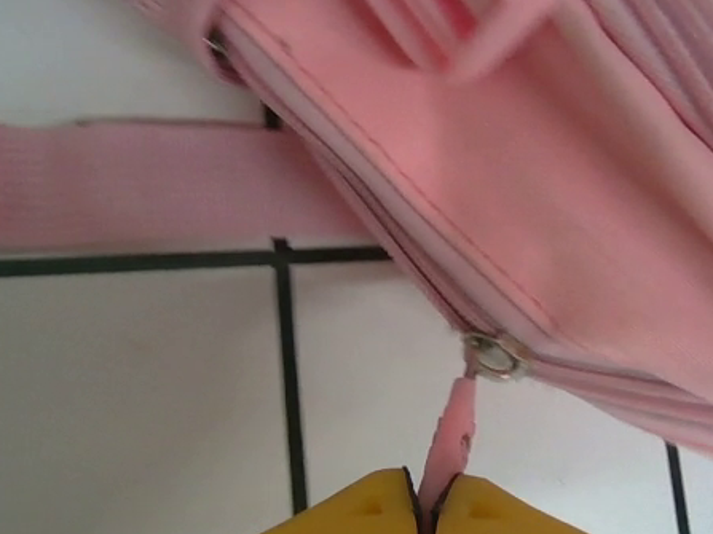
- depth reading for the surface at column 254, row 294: 14.6 cm
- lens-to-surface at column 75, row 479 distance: 13.1 cm
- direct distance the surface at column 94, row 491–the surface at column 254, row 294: 5.2 cm
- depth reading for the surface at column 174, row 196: 14.6 cm
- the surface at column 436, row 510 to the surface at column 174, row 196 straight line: 9.7 cm
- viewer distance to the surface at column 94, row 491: 13.1 cm
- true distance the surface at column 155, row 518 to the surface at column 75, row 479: 1.8 cm
